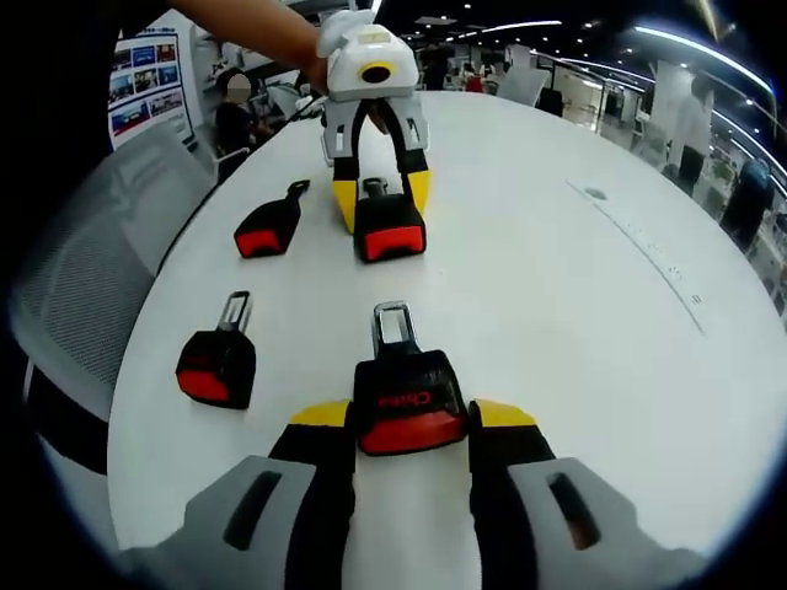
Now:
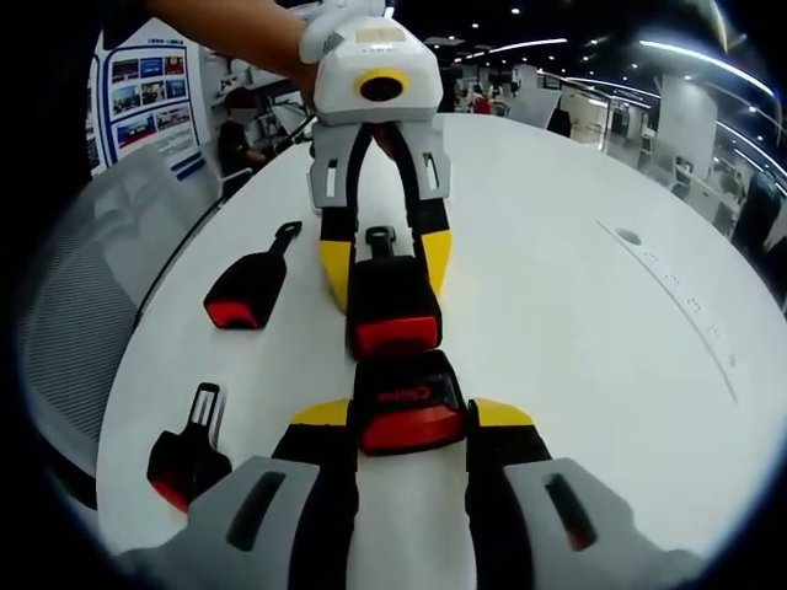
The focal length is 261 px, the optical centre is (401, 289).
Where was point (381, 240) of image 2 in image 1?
[376, 186]
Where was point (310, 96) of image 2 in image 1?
[321, 80]
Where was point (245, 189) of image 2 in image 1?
[249, 161]
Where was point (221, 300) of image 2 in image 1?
[251, 231]
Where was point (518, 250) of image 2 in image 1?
[490, 196]
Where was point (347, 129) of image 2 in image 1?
[350, 104]
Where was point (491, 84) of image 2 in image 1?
[483, 63]
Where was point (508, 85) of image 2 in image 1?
[500, 64]
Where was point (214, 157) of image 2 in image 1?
[209, 139]
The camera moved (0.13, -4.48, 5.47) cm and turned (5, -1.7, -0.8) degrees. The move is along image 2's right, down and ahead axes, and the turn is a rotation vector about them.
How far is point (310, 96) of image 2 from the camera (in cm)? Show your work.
Match in image 1: (321, 80)
Lens distortion: too large to triangulate
Estimated depth ≈ 16.1 cm
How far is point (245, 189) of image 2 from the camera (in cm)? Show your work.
Match in image 1: (249, 161)
Lens distortion: too large to triangulate
Estimated depth ≈ 46.7 cm
